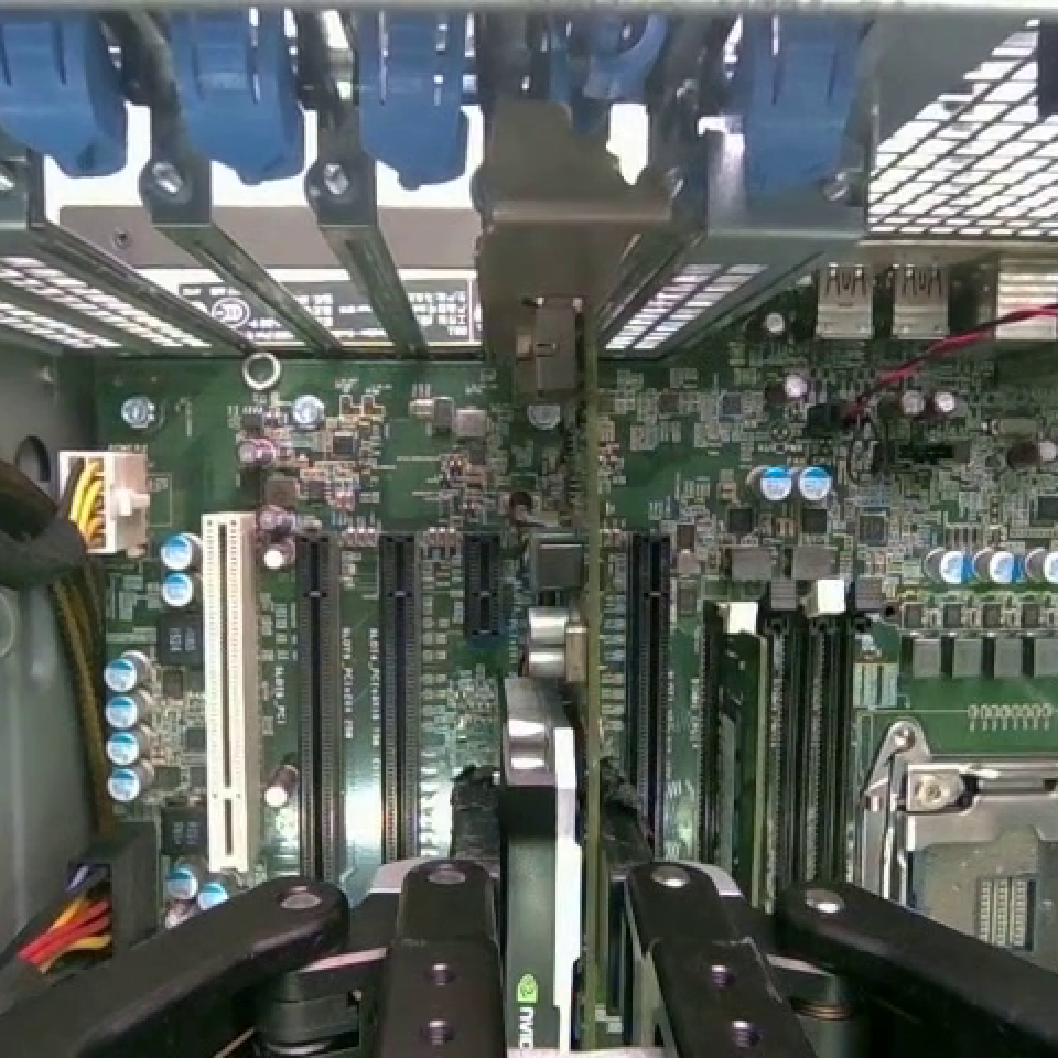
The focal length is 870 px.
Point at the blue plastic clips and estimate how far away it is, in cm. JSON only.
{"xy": [234, 91], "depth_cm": 9.1}
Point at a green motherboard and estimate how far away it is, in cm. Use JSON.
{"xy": [389, 461], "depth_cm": 21.5}
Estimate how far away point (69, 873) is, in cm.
19.6
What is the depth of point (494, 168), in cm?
10.5
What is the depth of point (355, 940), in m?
0.098
